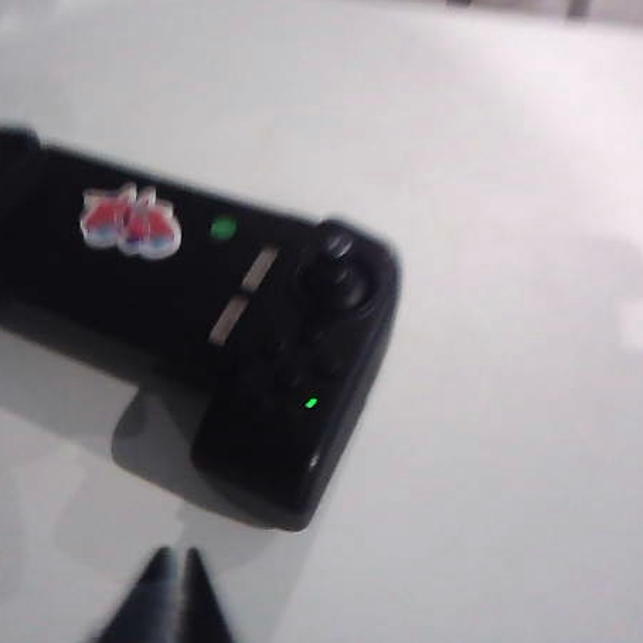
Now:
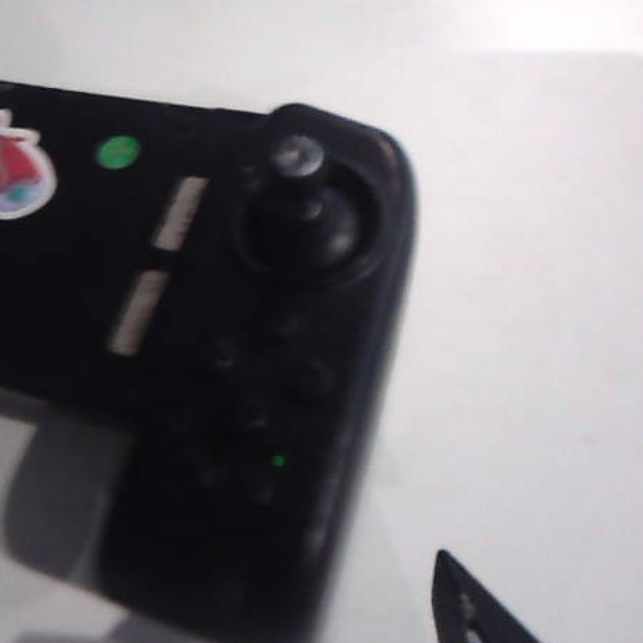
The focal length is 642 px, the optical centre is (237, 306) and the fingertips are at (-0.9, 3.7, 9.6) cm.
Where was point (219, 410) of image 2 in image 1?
[275, 372]
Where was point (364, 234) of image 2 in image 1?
[368, 293]
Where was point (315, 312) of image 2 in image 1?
[334, 331]
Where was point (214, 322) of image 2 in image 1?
[274, 328]
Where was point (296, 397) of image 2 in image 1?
[319, 371]
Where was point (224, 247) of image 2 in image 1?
[284, 290]
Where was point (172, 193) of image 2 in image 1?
[254, 258]
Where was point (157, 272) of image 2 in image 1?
[241, 301]
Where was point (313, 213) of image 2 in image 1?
[340, 278]
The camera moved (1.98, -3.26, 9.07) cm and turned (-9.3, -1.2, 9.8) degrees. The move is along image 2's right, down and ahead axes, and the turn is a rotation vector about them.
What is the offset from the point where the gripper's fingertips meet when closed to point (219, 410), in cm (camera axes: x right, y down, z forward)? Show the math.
Same point in image 1: (275, 372)
Lens distortion: small
With the camera's turn undone = (275, 372) rotated by (9.3, 1.2, -9.8) degrees = (290, 259)
Parallax in y = 259 - 410 = -151 px
Pixels from centre = 259 - 306 = -47 px
Depth = (focal length * move down - pixels from centre * move ahead) / parallax = (642 * (-3.26) - (-47) * 9.07) / (-151) = (-2092.92 - (-426.29)) / (-151) = -1666.63 / (-151) = 11.0 cm
Right of the camera = (x - centre x) * depth / focal length = (219 - 237) * 11.0 / 642 = -0.3 cm
Down from the camera = (y - centre y) * depth / focal length = (410 - 306) * 11.0 / 642 = 1.8 cm
From the fingertips = (right, down, depth) - fingertips = (-0.3, 1.8, 11.0) - (-0.9, 3.7, 9.6) = (0.6, -1.9, 1.4) cm
Would closing now pinch that exact spot? no
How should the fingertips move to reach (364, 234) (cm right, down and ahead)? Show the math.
Same point in image 1: (368, 293)
Lens distortion: small
With the camera's turn undone = (368, 293) rotated by (9.3, 1.2, -9.8) degrees = (371, 164)
Parallax in y = 164 - 234 = -70 px
Pixels from centre = 164 - 306 = -142 px
Depth = (focal length * move down - pixels from centre * move ahead) / parallax = (642 * (-3.26) - (-142) * 9.07) / (-70) = (-2092.92 - (-1287.94)) / (-70) = -804.98 / (-70) = 11.5 cm
Right of the camera = (x - centre x) * depth / focal length = (364 - 237) * 11.5 / 642 = 2.3 cm
Down from the camera = (y - centre y) * depth / focal length = (234 - 306) * 11.5 / 642 = -1.3 cm
From the fingertips = (right, down, depth) - fingertips = (2.3, -1.3, 11.5) - (-0.9, 3.7, 9.6) = (3.2, -5.0, 1.9) cm
Would closing now pinch that exact spot? no
